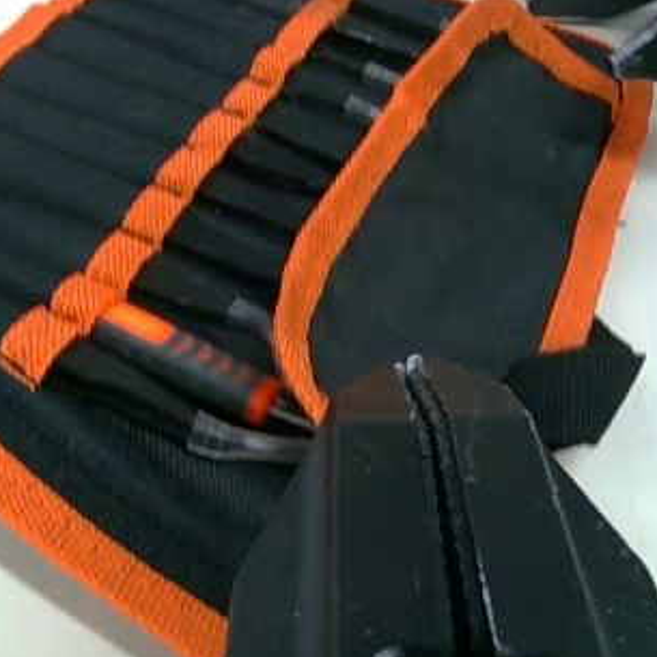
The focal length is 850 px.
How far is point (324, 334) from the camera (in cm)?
17.0
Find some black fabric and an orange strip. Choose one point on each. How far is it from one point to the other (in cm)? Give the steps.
Black fabric: pixel (462, 240), depth ≈ 19.3 cm
Orange strip: pixel (37, 339), depth ≈ 15.7 cm
Offset in the image plane ≈ 8.7 cm
Depth offset = 19.3 - 15.7 = 3.6 cm
Total distance = √(offset in the image plane² + depth offset²) = √(8.7² + 3.6²) = 9.4 cm
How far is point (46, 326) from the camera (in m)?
0.16
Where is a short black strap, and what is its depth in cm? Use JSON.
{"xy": [574, 393], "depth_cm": 17.0}
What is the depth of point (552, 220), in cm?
20.2
